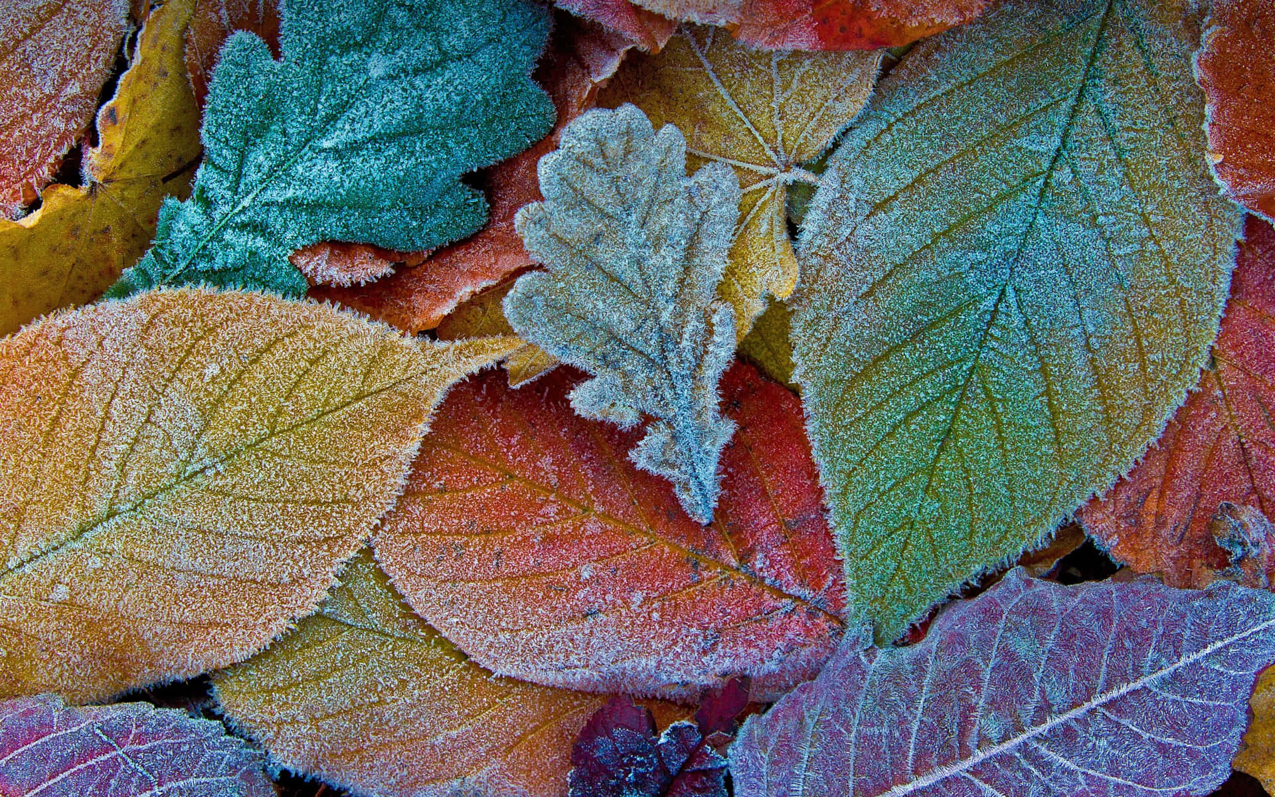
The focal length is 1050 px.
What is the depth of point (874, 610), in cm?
18.1
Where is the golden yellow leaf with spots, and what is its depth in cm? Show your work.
Position in the image: (750, 135)
Edges: (722, 31), (788, 293)
Apparent span = sqrt((788 - 722)^2 + (293 - 31)^2) = 270 px
True span ≈ 4.8 cm
Depth = focal length * true span / apparent span = 1050 * 4.8 / 270 = 18.7 cm
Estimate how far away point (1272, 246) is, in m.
0.188
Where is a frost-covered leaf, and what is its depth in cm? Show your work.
Position in the image: (613, 547)
Edges: (396, 509), (839, 586)
Apparent span = sqrt((839 - 396)^2 + (586 - 509)^2) = 450 px
True span ≈ 8.0 cm
Depth = focal length * true span / apparent span = 1050 * 8.0 / 450 = 18.7 cm
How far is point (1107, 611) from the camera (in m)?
0.173
